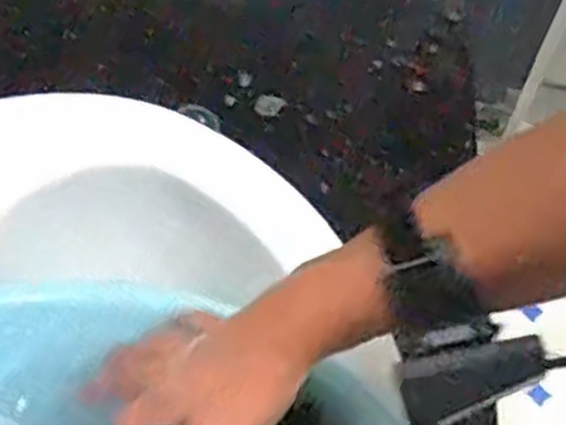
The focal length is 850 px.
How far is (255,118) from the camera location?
0.649 meters

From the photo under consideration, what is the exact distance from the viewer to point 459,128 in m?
0.670

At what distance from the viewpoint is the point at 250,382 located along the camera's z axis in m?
0.428

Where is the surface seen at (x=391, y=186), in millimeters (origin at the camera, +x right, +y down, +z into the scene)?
(80, -19, 633)

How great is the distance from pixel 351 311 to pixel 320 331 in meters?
0.020

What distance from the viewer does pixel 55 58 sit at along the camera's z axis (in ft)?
2.148

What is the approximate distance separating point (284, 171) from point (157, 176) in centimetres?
10.2

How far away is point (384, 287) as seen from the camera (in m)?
0.402

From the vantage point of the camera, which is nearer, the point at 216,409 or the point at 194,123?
the point at 216,409

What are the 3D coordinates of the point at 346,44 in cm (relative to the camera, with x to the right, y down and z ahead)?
(5.2, -13.8, 69.4)

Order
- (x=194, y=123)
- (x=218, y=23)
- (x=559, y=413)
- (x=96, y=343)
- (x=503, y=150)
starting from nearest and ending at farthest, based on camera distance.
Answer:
(x=503, y=150) < (x=96, y=343) < (x=194, y=123) < (x=218, y=23) < (x=559, y=413)

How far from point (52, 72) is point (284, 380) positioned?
351mm

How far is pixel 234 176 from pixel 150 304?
0.107 m

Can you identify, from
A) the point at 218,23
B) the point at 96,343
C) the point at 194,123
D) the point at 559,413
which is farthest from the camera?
the point at 559,413

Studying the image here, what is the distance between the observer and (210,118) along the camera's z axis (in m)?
0.645

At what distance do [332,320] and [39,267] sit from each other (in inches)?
9.27

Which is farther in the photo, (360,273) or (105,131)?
(105,131)

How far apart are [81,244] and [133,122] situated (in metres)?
0.101

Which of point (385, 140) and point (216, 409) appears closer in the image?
point (216, 409)

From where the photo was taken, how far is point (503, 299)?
0.418m

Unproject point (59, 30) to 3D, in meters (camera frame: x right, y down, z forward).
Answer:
(-0.181, -0.147, 0.667)

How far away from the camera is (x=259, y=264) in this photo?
57.6 centimetres

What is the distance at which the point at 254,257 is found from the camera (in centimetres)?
57.7
